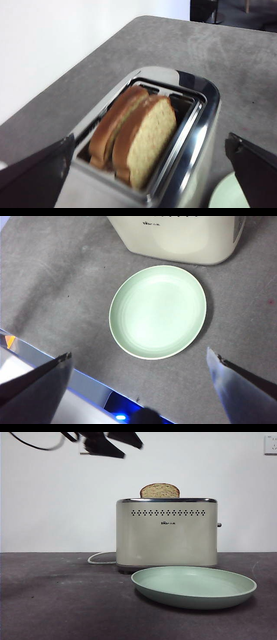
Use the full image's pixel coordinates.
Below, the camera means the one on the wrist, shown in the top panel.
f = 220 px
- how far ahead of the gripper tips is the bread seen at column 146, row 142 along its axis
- ~0.097 metres
